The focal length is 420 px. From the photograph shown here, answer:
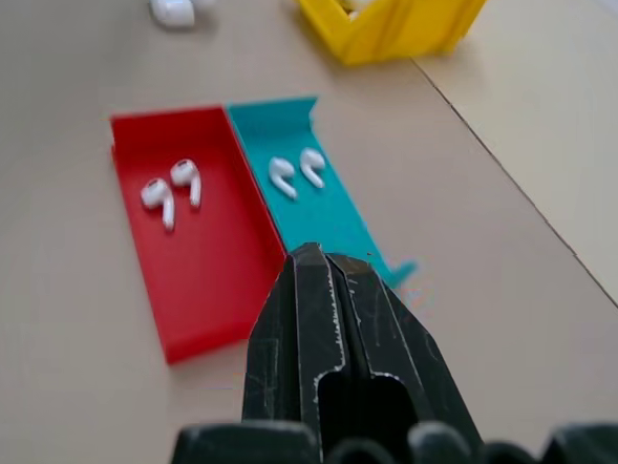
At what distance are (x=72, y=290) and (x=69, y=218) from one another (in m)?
0.05

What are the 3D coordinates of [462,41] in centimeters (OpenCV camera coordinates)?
(17.0, -21.2, 46.6)

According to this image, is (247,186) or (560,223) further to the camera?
(560,223)

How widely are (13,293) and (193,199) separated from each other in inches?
4.35

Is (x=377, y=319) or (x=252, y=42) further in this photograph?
(x=252, y=42)

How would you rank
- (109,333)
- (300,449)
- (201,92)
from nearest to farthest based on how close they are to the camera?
(300,449)
(109,333)
(201,92)

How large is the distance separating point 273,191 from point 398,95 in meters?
0.18

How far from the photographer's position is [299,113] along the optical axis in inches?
12.22

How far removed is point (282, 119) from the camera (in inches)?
12.02

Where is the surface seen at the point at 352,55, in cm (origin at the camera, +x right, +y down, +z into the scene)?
(3.7, -15.3, 36.0)

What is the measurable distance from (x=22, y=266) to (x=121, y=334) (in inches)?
2.70

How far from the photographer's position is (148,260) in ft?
0.78

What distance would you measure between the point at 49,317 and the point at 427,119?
1.078 ft

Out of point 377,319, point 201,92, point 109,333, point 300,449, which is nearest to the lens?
point 300,449

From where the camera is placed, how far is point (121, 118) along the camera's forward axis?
0.24 m

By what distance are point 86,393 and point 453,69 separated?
42.7cm

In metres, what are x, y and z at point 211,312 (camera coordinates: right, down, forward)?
(-0.054, 0.045, 0.229)

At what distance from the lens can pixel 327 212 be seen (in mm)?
289

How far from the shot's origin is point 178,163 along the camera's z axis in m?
0.27

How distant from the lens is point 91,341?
0.680 feet

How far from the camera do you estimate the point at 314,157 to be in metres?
0.30

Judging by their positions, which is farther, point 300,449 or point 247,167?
point 247,167

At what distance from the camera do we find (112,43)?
0.34m
